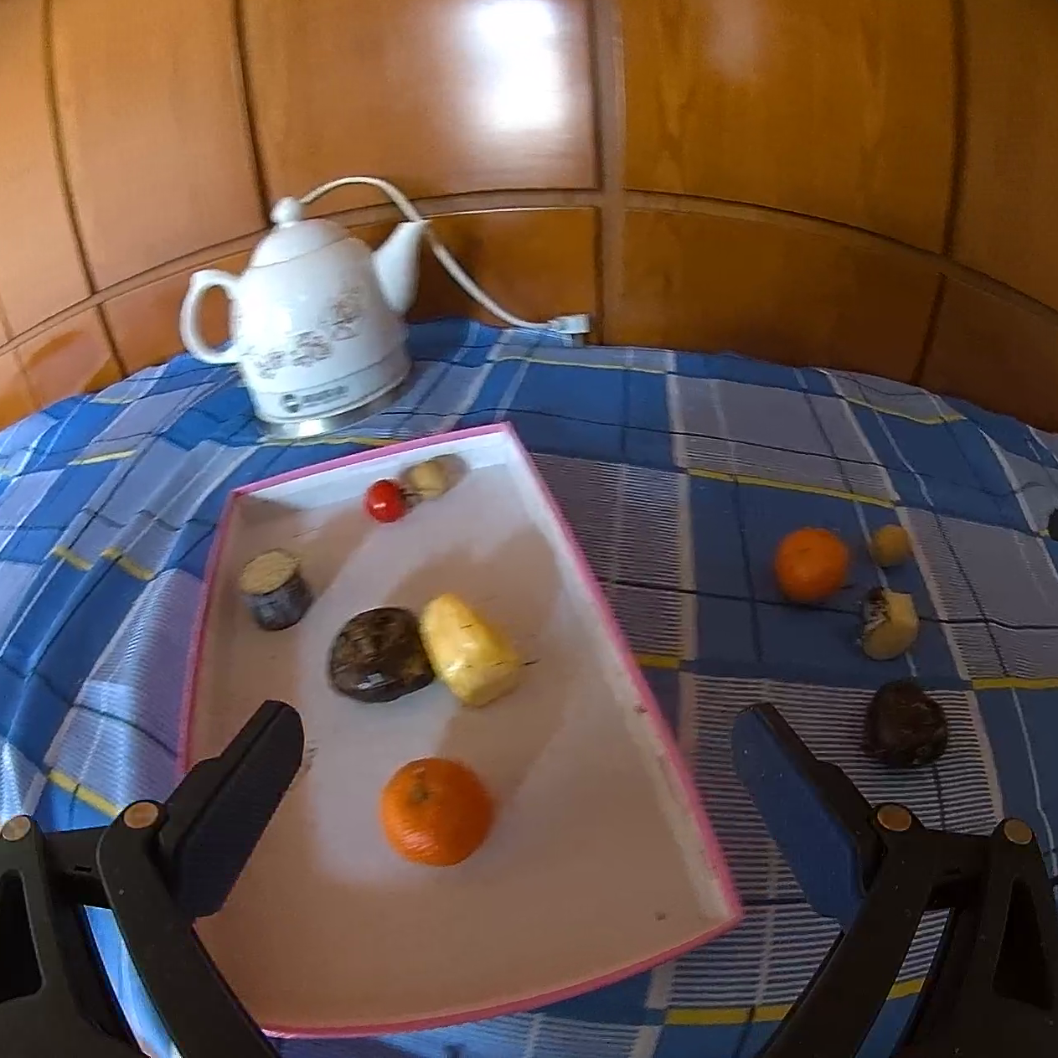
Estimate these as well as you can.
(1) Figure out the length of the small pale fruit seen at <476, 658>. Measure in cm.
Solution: 4.9 cm.
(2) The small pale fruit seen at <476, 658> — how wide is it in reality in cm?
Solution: 3.0 cm.
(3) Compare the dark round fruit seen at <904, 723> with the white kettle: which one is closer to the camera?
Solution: The dark round fruit.
